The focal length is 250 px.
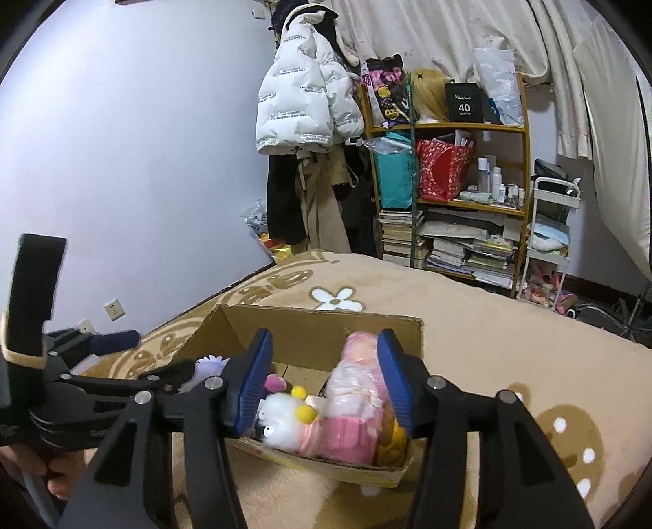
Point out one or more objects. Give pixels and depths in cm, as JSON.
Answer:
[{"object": "pink doll", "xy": [355, 391], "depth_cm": 18.4}, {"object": "white plush", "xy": [281, 419], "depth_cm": 18.1}]

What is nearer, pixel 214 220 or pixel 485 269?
pixel 485 269

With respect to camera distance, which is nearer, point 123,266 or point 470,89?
point 470,89

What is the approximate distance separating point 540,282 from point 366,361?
43.40 inches

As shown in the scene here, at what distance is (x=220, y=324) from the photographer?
29.8 centimetres

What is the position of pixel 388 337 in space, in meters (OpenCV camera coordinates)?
(0.028, 0.030, 0.108)

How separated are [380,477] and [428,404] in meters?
0.116

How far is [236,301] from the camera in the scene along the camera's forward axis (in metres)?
0.535

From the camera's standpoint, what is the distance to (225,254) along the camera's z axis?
1274mm

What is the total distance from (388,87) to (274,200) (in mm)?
724

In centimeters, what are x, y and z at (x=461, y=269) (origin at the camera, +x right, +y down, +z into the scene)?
(60.2, -0.4, 100.1)

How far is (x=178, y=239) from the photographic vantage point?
3.541 feet

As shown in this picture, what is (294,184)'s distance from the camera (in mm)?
1110

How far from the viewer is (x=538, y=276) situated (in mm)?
832

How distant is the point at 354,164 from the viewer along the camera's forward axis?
119.2cm

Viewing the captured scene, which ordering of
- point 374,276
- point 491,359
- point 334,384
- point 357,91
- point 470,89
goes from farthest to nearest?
point 357,91 > point 470,89 > point 374,276 > point 491,359 > point 334,384

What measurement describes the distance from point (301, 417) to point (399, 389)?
0.132 meters

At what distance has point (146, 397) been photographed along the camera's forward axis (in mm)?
62
